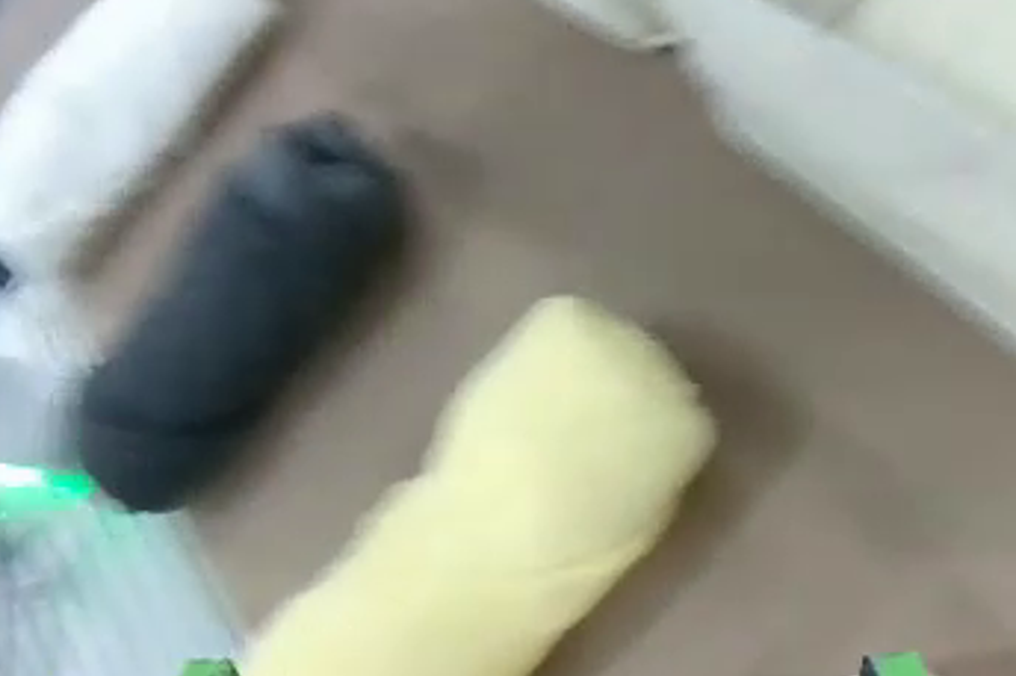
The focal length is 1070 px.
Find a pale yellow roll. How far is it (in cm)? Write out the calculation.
Position in the image: (568, 444)
Edge pixels: (381, 505), (545, 654)
Apparent size = sqrt((545 - 381)**2 + (654 - 505)**2) = 222 px
True size ~ 7.6 cm
Depth = focal length * true size / apparent size = 1070 * 7.6 / 222 = 36.6 cm
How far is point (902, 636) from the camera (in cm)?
33.9
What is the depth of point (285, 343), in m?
0.443
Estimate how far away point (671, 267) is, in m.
0.413
